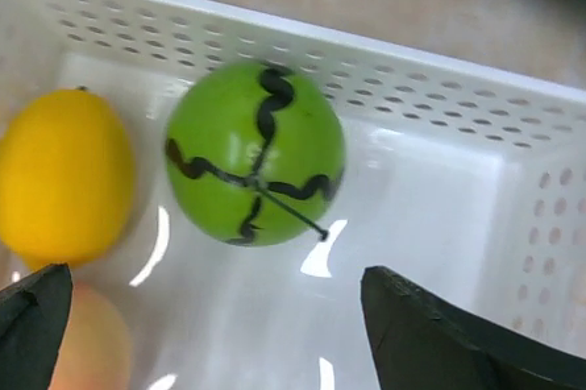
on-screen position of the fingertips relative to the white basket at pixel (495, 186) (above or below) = Below.
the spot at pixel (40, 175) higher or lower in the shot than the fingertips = Higher.
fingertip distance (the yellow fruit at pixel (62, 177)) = 0.104 m.
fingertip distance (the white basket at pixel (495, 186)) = 0.203 m.
